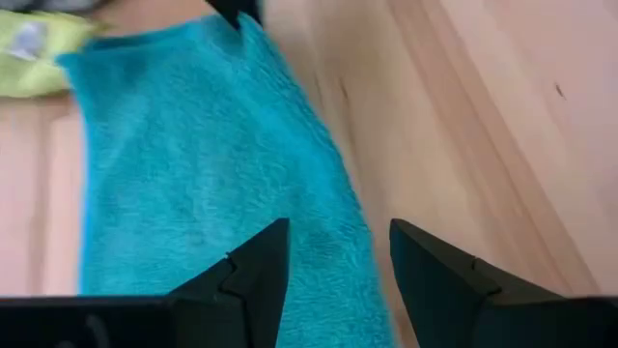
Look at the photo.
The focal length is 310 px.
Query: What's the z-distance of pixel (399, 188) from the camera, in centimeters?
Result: 14.0
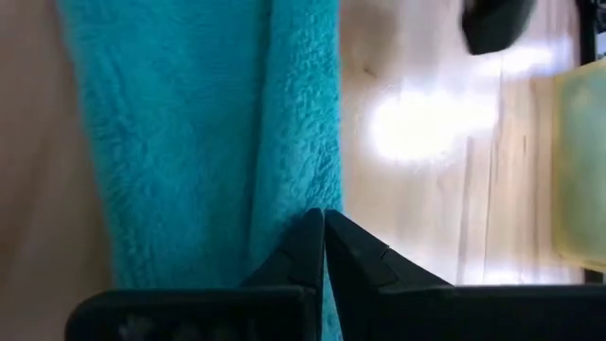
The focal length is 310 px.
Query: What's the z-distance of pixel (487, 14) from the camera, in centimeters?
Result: 14.8
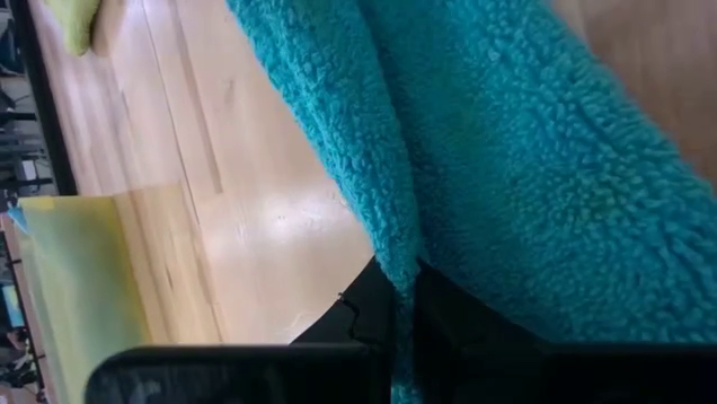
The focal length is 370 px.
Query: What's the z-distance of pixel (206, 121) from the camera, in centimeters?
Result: 19.4
